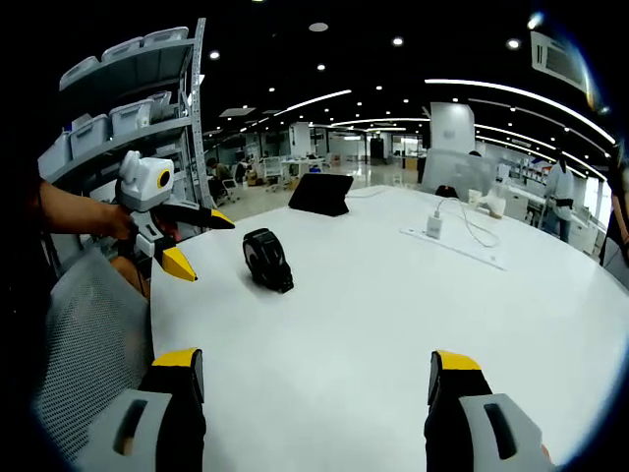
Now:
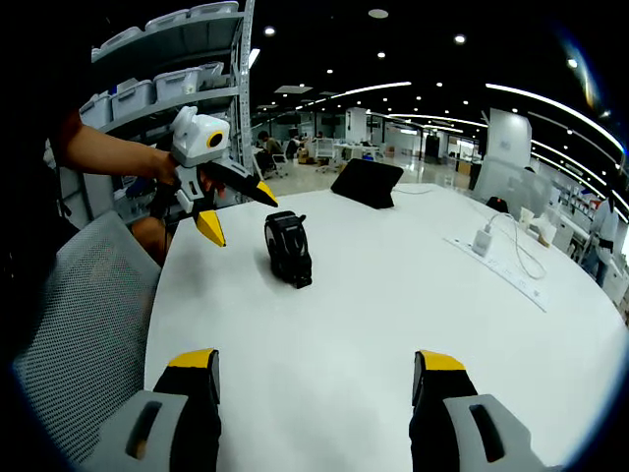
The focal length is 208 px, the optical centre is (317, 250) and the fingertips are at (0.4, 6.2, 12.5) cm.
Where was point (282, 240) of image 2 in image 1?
[263, 253]
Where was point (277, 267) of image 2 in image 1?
[261, 278]
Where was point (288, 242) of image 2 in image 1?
[269, 253]
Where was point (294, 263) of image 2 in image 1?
[276, 271]
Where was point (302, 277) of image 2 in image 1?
[284, 283]
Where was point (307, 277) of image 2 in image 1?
[289, 282]
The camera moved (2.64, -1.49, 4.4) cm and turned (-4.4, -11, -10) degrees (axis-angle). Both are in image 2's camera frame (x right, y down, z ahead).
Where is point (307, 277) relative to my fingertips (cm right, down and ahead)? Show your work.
Same point in image 1: (289, 282)
Lens distortion: small
Corrected for the turn = (289, 282) rotated by (4.4, 11, 10) degrees = (325, 264)
Shift in x = 325 − 307 = 18 px
Pixels from centre = 325 − 317 = 8 px
Depth = (focal length × move right − pixels from centre × move ahead) / shift = (208 × 2.64 − 8 × 4.4) / 18 = (549.12 − 35.2) / 18 = 513.92 / 18 = 28.6 cm
Right of the camera = (x − centre x) × depth / focal length = (307 − 317) × 28.6 / 208 = -1.4 cm
Down from the camera = (y − centre y) × depth / focal length = (277 − 250) × 28.6 / 208 = 3.7 cm
Offset = (right, down, depth) − fingertips = (-1.4, 3.7, 28.6) − (0.4, 6.2, 12.5) = (-1.8, -2.5, 16.1) cm
If I closed now, would that point be between the fingertips? no
